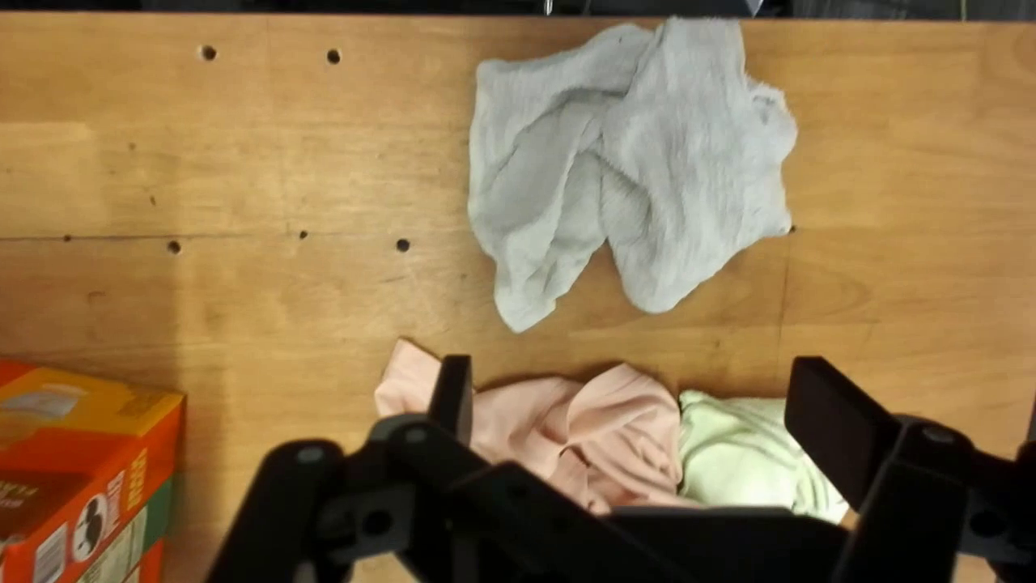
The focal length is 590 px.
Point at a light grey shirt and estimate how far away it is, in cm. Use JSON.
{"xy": [688, 163], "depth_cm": 35.1}
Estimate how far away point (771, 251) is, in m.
0.447
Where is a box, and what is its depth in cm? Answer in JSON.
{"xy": [90, 461], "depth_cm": 34.5}
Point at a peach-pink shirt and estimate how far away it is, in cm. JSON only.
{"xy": [599, 430], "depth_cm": 43.0}
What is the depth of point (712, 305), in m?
0.454
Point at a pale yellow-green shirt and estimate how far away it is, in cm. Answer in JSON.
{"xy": [740, 461], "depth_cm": 44.0}
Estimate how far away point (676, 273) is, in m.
0.384
